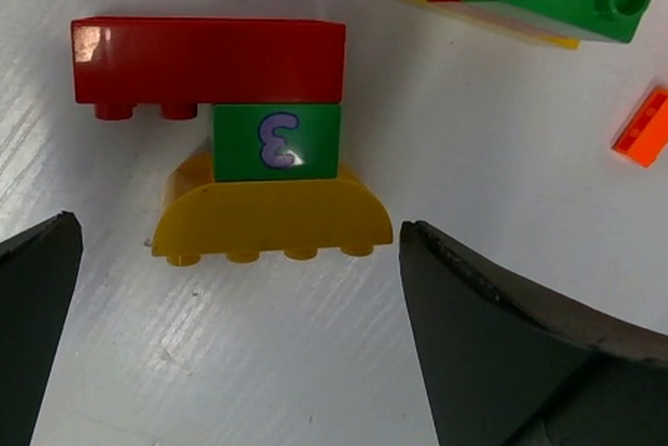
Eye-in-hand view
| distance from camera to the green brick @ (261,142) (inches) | 5.6 |
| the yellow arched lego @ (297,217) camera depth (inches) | 5.9 |
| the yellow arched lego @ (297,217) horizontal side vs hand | right |
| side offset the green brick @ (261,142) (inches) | right 0.2 |
